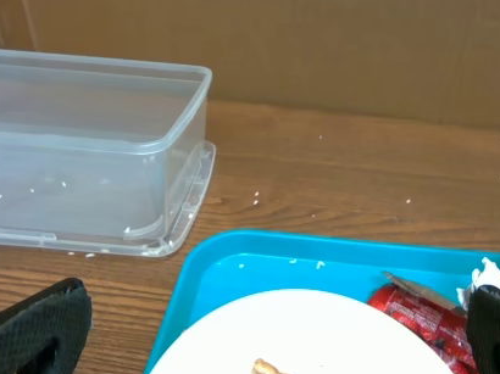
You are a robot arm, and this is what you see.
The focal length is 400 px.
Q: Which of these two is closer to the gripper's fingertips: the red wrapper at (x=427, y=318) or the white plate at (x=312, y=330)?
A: The white plate
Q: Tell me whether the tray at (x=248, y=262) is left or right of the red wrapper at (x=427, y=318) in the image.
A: Left
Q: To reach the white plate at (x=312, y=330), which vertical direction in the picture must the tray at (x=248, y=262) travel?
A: Down
